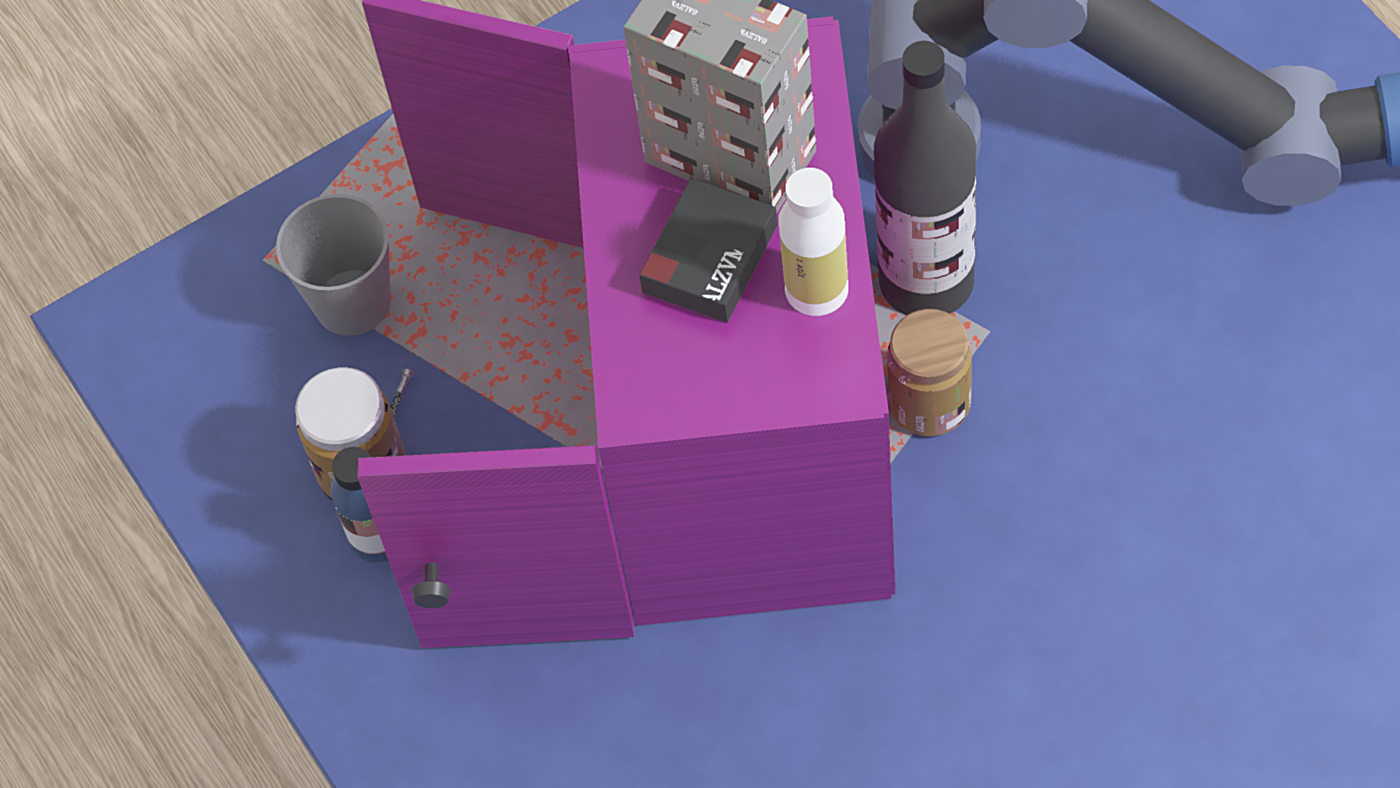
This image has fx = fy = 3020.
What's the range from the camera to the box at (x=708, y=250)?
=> 2.1 m
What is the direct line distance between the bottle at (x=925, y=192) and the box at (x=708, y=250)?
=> 0.2 m
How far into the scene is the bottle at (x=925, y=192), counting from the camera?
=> 2.2 m
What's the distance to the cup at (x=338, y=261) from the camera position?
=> 2.4 m
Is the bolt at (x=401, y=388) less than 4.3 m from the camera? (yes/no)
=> yes
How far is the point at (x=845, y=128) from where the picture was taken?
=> 2.1 m
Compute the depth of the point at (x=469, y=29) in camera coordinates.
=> 2.2 m
